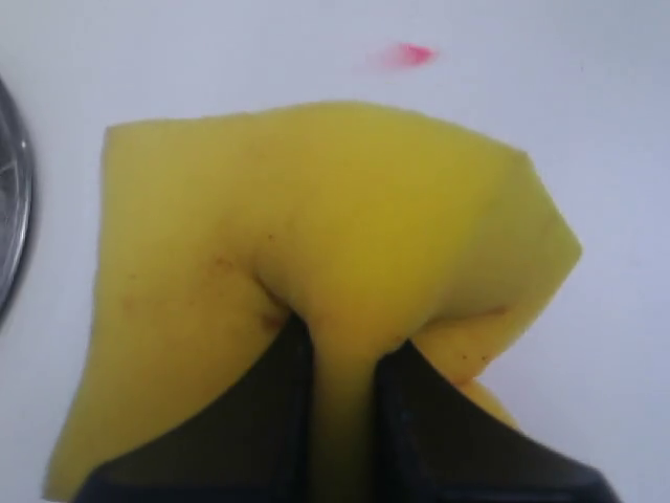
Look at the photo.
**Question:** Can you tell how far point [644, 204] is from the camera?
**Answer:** 216 mm

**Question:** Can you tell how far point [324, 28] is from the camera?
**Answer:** 269 mm

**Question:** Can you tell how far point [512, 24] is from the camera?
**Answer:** 246 mm

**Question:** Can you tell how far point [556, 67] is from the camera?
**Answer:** 237 mm

